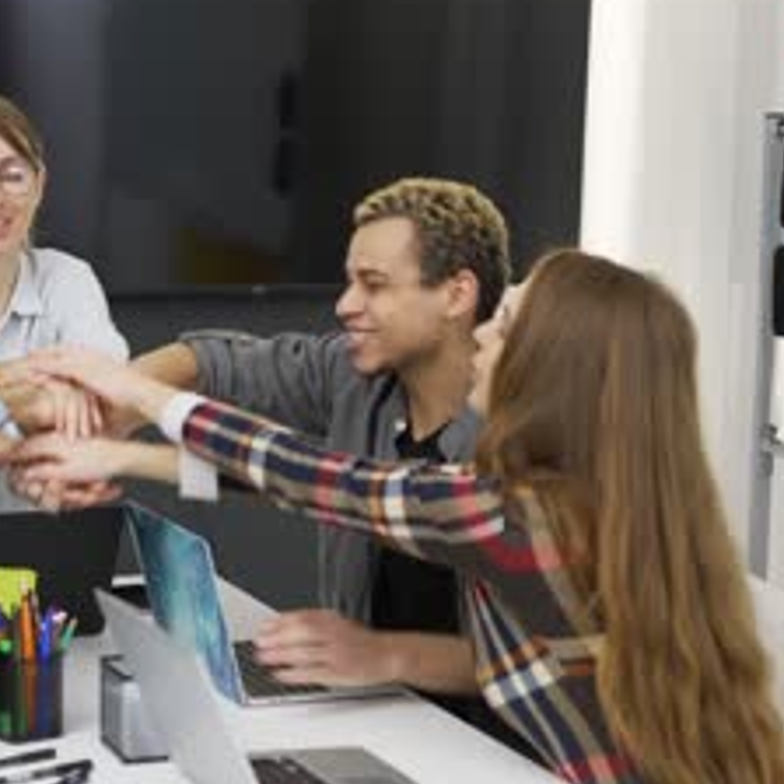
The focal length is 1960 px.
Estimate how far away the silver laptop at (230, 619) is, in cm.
201.4
